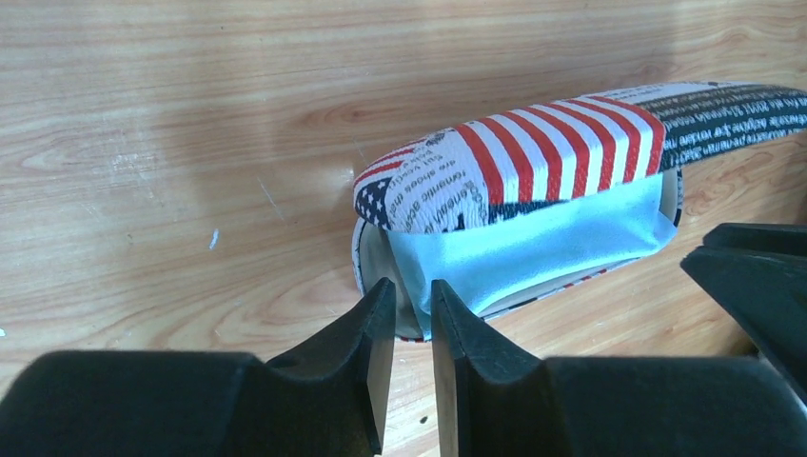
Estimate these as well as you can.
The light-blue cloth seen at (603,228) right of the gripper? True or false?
True.
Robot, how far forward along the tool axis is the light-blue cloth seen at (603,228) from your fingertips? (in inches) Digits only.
1.4
